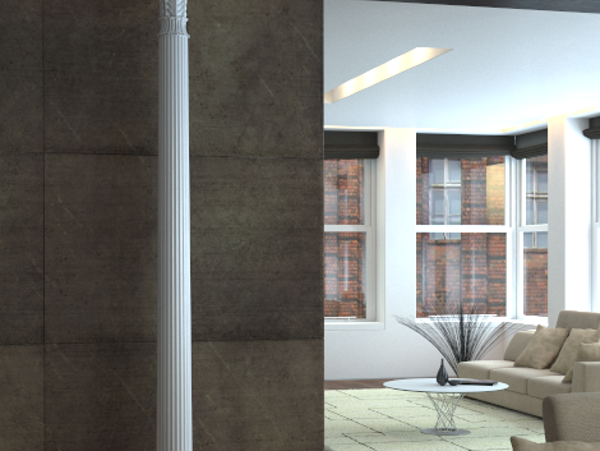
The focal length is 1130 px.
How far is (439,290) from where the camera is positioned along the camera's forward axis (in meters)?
14.2

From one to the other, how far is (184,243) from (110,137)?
2.39 ft

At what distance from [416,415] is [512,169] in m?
5.12

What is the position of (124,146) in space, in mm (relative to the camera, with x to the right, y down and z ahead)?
(-940, -422, 6054)

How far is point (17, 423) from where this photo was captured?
5.86 meters

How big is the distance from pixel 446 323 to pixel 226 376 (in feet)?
22.2

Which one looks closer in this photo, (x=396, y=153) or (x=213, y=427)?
(x=213, y=427)

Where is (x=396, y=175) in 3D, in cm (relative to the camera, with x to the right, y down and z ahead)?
(116, -60, 1370)

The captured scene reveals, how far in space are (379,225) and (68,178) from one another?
8.15 m

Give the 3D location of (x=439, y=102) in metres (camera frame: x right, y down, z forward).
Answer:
(1.39, -1.22, 11.37)

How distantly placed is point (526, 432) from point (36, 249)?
16.2ft

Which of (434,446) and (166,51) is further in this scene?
(434,446)

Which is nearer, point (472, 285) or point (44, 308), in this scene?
point (44, 308)

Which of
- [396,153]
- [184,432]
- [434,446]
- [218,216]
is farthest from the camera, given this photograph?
[396,153]

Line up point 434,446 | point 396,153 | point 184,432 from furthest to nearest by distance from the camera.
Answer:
1. point 396,153
2. point 434,446
3. point 184,432

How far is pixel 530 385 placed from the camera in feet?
33.3

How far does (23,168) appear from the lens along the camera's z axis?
5.90 m

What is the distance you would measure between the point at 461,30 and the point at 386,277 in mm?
6167

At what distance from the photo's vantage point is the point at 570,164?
497 inches

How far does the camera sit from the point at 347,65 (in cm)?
917

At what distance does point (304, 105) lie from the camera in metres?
6.33

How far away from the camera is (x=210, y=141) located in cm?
618

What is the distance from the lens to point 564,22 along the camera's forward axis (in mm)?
7552
